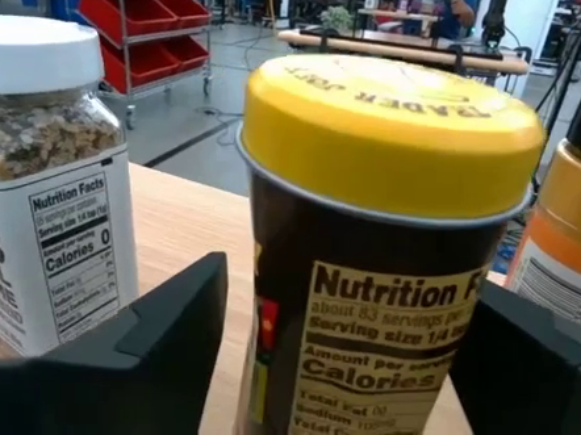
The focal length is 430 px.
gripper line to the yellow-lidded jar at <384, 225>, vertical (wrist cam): Up 3.2 cm.
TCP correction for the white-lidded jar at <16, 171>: Left 8.2 cm, up 2.4 cm.
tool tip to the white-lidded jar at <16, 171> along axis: 1.0 cm.
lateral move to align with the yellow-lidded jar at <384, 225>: Right 0.3 cm.
